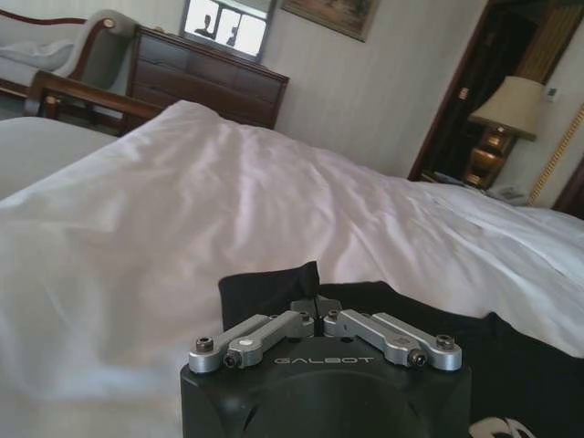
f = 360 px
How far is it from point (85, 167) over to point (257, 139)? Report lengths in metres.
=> Close to 0.761 metres.
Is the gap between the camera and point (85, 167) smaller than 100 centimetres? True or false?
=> true
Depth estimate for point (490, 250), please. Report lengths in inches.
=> Approximately 34.6 inches.
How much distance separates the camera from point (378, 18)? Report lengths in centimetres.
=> 317.2 centimetres.
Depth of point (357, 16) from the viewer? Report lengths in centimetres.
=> Approximately 313.3 centimetres.
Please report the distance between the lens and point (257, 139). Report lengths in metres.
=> About 1.202 metres from the camera.
